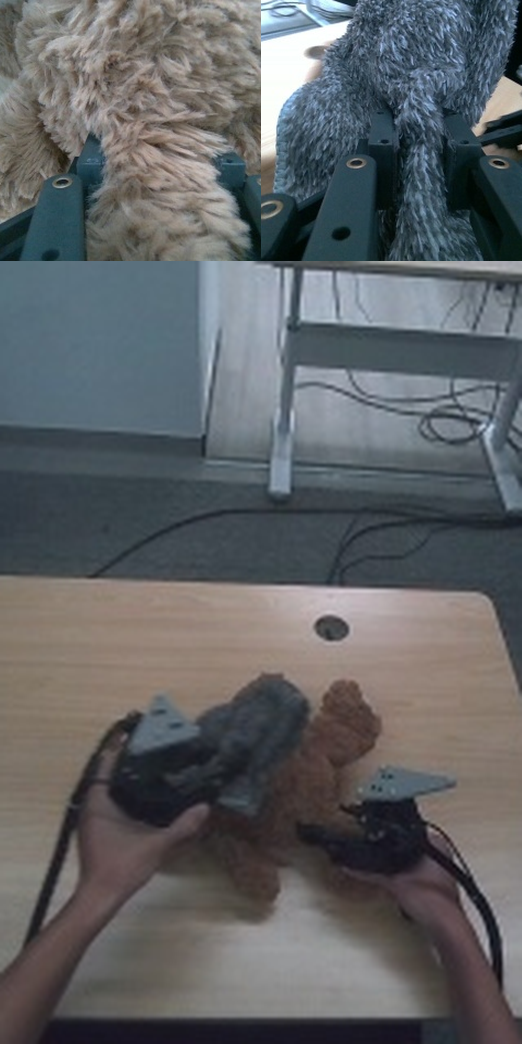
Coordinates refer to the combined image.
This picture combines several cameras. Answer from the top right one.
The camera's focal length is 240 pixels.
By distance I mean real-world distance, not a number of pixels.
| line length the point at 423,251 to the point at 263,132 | 278 millimetres. |
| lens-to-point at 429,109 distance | 92 millimetres. |
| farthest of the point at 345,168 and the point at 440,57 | The point at 440,57. |
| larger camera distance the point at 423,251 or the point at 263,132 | The point at 263,132. |
